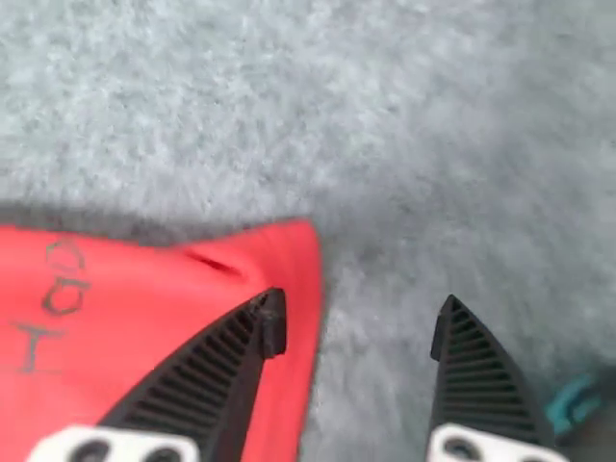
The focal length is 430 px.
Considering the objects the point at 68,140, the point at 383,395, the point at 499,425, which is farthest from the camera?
the point at 383,395

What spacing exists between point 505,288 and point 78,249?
0.464 ft

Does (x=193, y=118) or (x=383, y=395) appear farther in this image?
(x=383, y=395)

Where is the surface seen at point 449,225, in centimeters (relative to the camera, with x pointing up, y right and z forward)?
(0.2, 4.5, 14.9)

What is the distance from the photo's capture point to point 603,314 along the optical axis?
0.526 ft

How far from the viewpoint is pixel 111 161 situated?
0.450 feet

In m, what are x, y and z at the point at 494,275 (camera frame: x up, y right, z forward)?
(-0.016, 0.063, 0.154)

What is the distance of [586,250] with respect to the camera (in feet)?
0.508

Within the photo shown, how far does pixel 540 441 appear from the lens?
0.075 metres

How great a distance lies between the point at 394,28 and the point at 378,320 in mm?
97

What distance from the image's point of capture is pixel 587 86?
0.144 m

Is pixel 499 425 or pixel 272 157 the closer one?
pixel 499 425

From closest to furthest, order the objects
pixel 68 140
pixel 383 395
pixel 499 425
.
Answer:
1. pixel 499 425
2. pixel 68 140
3. pixel 383 395

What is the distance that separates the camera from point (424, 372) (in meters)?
0.160

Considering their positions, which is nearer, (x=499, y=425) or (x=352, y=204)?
(x=499, y=425)

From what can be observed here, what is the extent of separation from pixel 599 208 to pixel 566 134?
0.096 ft

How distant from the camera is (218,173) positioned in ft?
0.460

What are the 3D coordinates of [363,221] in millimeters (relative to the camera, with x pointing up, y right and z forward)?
(3, 15, 147)

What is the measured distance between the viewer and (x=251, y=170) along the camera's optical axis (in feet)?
0.462

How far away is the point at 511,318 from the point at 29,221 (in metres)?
0.167

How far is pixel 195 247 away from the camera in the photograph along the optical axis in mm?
134

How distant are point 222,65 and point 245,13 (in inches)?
0.66
